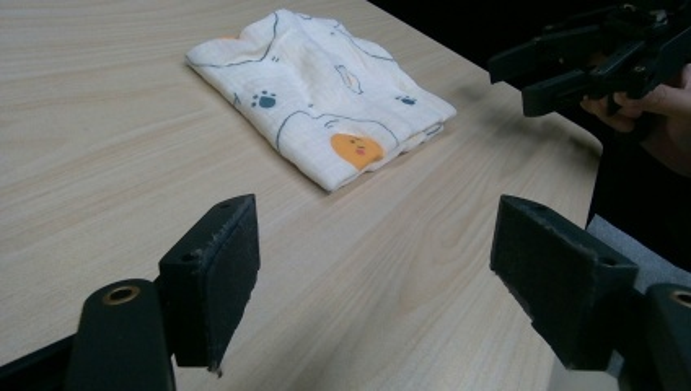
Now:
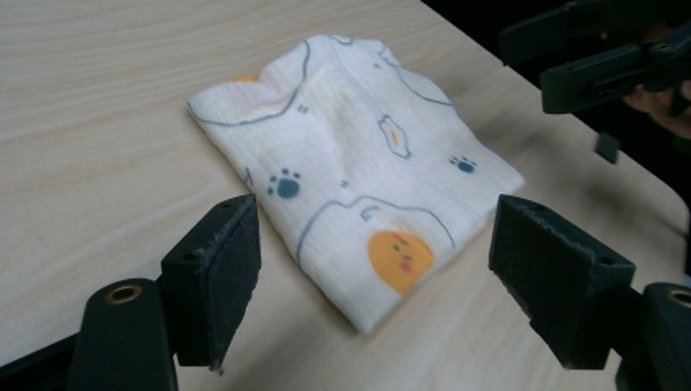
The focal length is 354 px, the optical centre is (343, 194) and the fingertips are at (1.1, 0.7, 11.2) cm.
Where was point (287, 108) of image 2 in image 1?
[263, 58]
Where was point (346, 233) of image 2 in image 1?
[313, 130]
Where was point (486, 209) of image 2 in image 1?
[424, 125]
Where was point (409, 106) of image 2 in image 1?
[361, 62]
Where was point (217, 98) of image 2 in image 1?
[208, 49]
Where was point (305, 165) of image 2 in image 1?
[279, 89]
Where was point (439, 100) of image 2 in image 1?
[383, 56]
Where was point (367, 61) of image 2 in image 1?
[325, 30]
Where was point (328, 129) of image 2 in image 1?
[296, 73]
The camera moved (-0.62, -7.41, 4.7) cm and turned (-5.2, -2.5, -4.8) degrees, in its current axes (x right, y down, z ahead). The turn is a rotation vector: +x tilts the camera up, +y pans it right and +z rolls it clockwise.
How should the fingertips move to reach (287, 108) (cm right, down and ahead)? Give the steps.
Match in image 1: (263, 58)
Lens distortion: small
Without the rotation = (263, 58) rotated by (5.2, 2.5, 4.8) degrees = (290, 15)
Disparity in y = 15 - 108 = -93 px
Pixels from centre = 15 - 194 = -179 px
Depth = (focal length * move down - pixels from centre * move ahead) / disparity = (354 * (-7.41) - (-179) * 4.7) / (-93) = (-2623.14 - (-841.3)) / (-93) = -1781.84 / (-93) = 19.2 cm
Right of the camera = (x - centre x) * depth / focal length = (287 - 343) * 19.2 / 354 = -3.0 cm
Down from the camera = (y - centre y) * depth / focal length = (108 - 194) * 19.2 / 354 = -4.7 cm
From the fingertips = (right, down, depth) - fingertips = (-3.0, -4.7, 19.2) - (1.1, 0.7, 11.2) = (-4.1, -5.4, 8.0) cm
Between the fingers? no
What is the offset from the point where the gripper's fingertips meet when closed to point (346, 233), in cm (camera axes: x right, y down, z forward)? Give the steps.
Match in image 1: (313, 130)
Lens distortion: small
Without the rotation = (313, 130) rotated by (5.2, 2.5, 4.8) degrees = (335, 95)
Disparity in y = 95 - 233 = -138 px
Pixels from centre = 95 - 194 = -99 px
Depth = (focal length * move down - pixels from centre * move ahead) / disparity = (354 * (-7.41) - (-99) * 4.7) / (-138) = (-2623.14 - (-465.3)) / (-138) = -2157.84 / (-138) = 15.6 cm
Right of the camera = (x - centre x) * depth / focal length = (346 - 343) * 15.6 / 354 = 0.1 cm
Down from the camera = (y - centre y) * depth / focal length = (233 - 194) * 15.6 / 354 = 1.7 cm
From the fingertips = (right, down, depth) - fingertips = (0.1, 1.7, 15.6) - (1.1, 0.7, 11.2) = (-1.0, 1.0, 4.4) cm
Between the fingers? no
